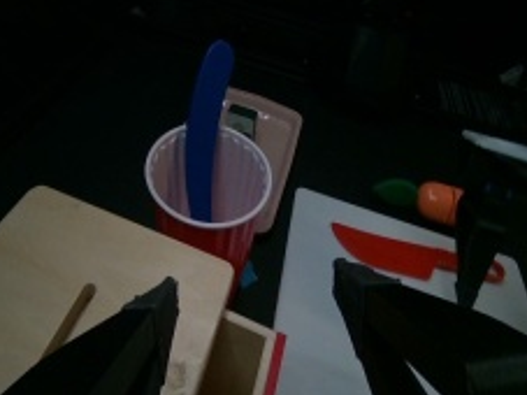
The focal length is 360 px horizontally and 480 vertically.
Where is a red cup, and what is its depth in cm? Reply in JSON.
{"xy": [237, 182], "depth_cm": 31.3}
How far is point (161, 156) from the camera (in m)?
0.285
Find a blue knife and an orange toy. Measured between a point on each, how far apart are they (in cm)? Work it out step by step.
Blue knife: at (214, 103), depth ≈ 29.4 cm
Orange toy: at (435, 198), depth ≈ 40.9 cm
Difference across the image ≈ 24.8 cm
Depth difference = 40.9 - 29.4 = 11.5 cm
Distance = √(difference across the image² + depth difference²) = √(24.8² + 11.5²) = 27.3 cm
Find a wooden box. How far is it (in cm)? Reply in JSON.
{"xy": [68, 321], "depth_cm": 18.9}
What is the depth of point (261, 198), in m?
0.274
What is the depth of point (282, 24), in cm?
69.3
